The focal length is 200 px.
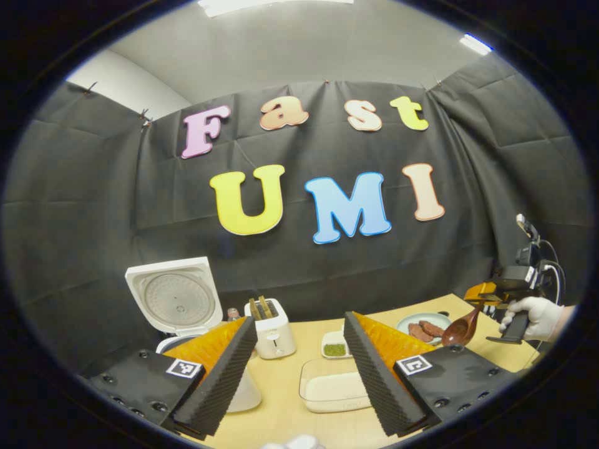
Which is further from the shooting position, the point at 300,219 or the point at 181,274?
the point at 300,219

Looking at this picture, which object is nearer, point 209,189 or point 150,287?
point 150,287

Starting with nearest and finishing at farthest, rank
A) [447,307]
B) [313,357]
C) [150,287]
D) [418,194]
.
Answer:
[150,287]
[313,357]
[447,307]
[418,194]

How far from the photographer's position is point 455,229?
0.83m

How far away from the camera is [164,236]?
0.88m

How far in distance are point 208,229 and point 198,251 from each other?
0.463 ft

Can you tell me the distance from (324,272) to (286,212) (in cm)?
35.8

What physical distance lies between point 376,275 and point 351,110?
3.312 feet

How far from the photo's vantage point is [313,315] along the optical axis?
888mm

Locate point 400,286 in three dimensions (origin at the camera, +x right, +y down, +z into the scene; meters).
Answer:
(0.506, 0.351, 0.863)

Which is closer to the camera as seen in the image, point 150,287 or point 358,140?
point 150,287

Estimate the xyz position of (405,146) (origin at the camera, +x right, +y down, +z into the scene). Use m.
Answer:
(0.570, -0.477, 0.890)

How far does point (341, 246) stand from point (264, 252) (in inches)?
14.08

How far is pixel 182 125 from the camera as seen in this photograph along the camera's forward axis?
948 mm

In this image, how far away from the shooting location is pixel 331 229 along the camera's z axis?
897 mm

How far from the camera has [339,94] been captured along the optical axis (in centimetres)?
91.8

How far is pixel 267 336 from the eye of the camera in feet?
1.75

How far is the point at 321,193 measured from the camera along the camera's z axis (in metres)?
0.90

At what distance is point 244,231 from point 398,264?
0.76 metres

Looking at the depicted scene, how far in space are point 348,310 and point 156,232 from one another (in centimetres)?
111.1

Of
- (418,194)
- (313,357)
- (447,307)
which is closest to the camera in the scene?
(313,357)

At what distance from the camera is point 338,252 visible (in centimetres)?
89.2

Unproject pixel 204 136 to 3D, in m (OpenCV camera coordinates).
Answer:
(-0.542, -0.577, 0.944)
